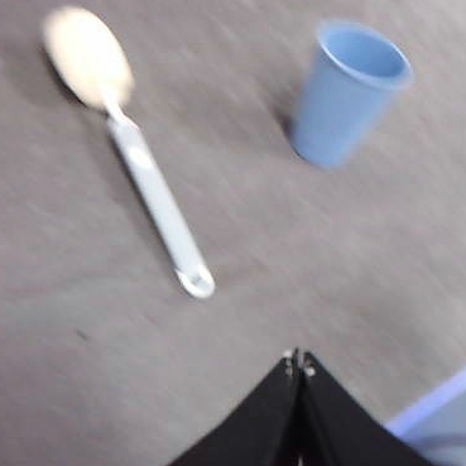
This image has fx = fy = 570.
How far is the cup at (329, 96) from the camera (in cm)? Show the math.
Actual size ≈ 12.1 cm
Endpoints: (291, 143), (381, 35)
Size in pixels = sqrt((381 - 291)^2 + (143 - 35)^2) = 141 px
Distance = focal length * actual size / size in pixels = 570 * 12.1 / 141 = 48.9 cm
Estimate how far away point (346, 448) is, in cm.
8.7
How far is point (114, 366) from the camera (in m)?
0.342
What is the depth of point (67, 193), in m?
0.408
